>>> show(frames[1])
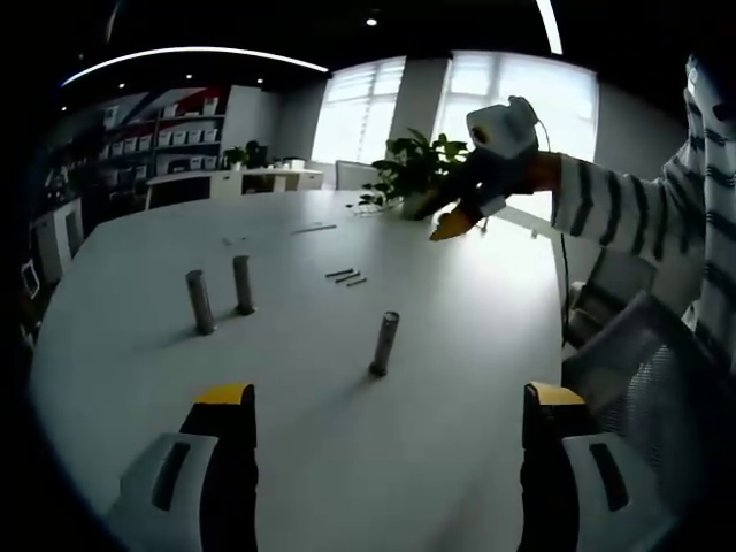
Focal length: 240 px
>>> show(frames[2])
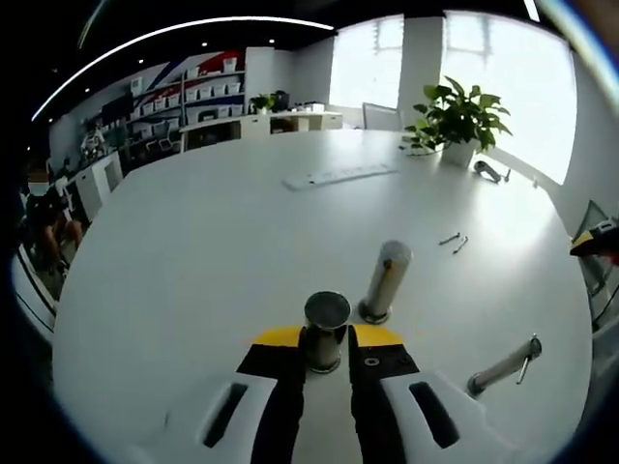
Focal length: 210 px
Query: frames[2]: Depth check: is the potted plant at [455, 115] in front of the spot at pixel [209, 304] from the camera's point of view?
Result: No.
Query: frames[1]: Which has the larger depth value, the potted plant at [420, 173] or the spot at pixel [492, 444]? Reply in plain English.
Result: Checking the potted plant at [420, 173] against the spot at pixel [492, 444], the farther from the camera turns out to be the potted plant at [420, 173].
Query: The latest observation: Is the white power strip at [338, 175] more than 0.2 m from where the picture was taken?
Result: Yes.
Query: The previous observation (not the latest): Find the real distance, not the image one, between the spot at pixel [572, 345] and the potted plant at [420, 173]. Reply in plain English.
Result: The 3D distance between the spot at pixel [572, 345] and the potted plant at [420, 173] comes to 1.142 m.
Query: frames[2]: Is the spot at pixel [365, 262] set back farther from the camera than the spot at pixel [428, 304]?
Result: Yes.
